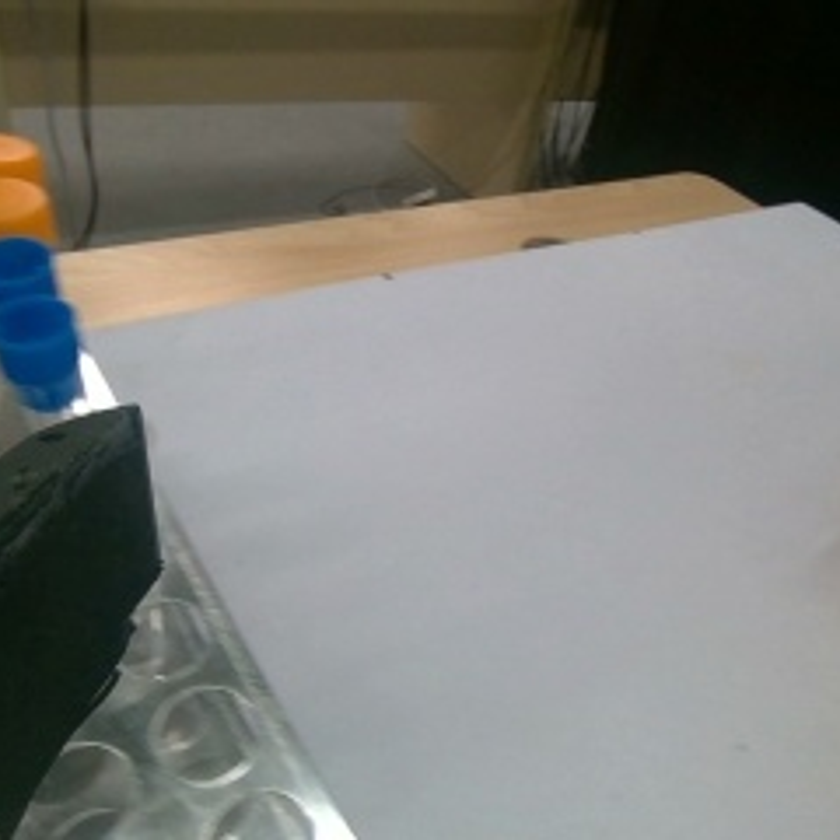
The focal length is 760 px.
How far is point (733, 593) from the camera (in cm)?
29.2
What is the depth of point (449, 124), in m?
2.11
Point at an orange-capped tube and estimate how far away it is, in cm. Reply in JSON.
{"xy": [1, 208], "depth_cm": 17.0}
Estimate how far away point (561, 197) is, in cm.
59.6
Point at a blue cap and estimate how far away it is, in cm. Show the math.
Position in the image: (29, 323)
Endpoints: (25, 300), (47, 410)
Apparent size = sqrt((47 - 25)**2 + (410 - 300)**2) = 112 px
True size ~ 2.2 cm
Depth = focal length * true size / apparent size = 760 * 2.2 / 112 = 14.9 cm
